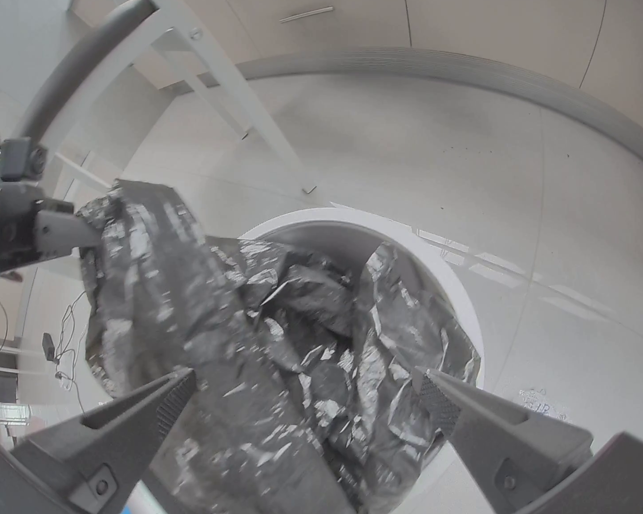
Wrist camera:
Depth of the surface at (451, 138) minus depth of the surface at (487, 204)? Use a full sentence. The difference in camera distance, the surface at (451, 138) minus the surface at (487, 204), is 2.3 inches.
Depth of the surface at (223, 178) minus depth of the surface at (479, 134)? Use a full sentence. The difference in camera distance, the surface at (223, 178) minus the surface at (479, 134), is 7.5 inches.
Depth of the surface at (374, 190) minus depth of the surface at (213, 67)? Use a full sentence. The difference in camera distance, the surface at (374, 190) minus the surface at (213, 67), is 9.2 inches.
Range to the surface at (353, 99)? Use a full sentence. Along the camera's viewing axis, the surface at (353, 99) is 21.4 inches out.
